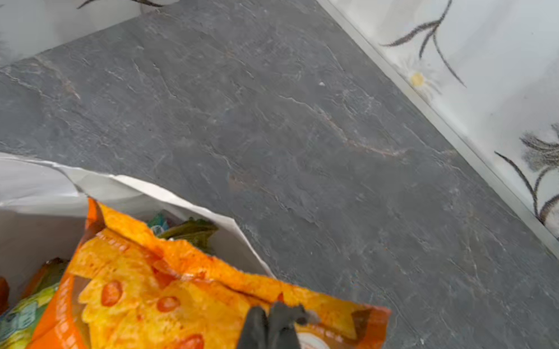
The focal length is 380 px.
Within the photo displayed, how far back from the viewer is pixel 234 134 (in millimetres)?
469

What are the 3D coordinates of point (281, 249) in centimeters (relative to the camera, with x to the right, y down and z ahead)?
(0.2, 7.2, 42.5)

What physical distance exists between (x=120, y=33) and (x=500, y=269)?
54.8 centimetres

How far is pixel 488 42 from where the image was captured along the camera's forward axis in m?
0.45

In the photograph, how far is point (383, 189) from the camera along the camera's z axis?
0.47 metres

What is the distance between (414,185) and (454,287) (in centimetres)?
11.0

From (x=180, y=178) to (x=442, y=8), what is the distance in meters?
0.38

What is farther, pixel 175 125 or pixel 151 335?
pixel 175 125

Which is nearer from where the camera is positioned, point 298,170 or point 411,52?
point 298,170

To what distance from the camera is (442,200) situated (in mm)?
477

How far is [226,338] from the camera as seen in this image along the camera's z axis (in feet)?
0.45

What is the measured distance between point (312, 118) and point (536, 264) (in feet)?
0.97

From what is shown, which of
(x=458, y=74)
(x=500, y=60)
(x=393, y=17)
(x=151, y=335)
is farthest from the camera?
(x=393, y=17)

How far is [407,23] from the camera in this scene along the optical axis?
522mm

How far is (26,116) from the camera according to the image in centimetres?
43.8

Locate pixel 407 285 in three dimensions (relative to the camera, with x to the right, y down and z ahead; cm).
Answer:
(13.5, 10.6, 43.0)

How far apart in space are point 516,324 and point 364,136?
242 millimetres

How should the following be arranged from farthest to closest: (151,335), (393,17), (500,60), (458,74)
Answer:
(393,17), (458,74), (500,60), (151,335)

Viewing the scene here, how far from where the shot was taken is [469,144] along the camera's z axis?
1.765 feet

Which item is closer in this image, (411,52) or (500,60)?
(500,60)

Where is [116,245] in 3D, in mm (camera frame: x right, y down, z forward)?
(-69, 27, 165)

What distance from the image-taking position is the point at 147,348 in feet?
0.45

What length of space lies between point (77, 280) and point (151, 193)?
5.1cm
